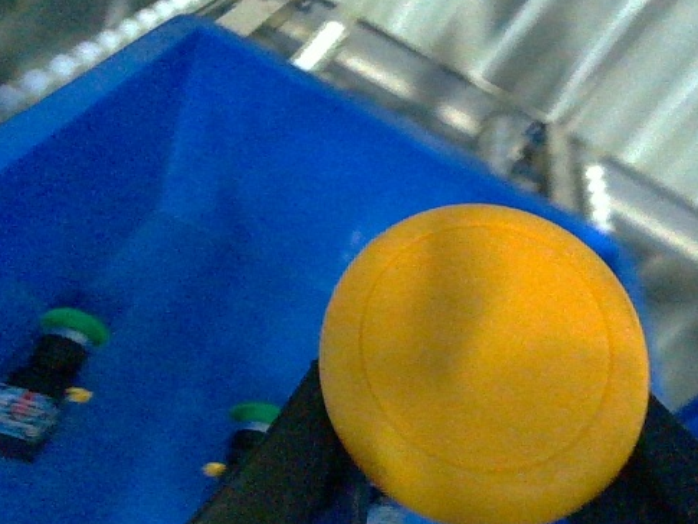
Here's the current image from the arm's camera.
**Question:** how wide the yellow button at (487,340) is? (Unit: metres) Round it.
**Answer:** Roughly 0.04m.

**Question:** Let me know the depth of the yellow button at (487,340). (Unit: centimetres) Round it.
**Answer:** It's about 7cm away.

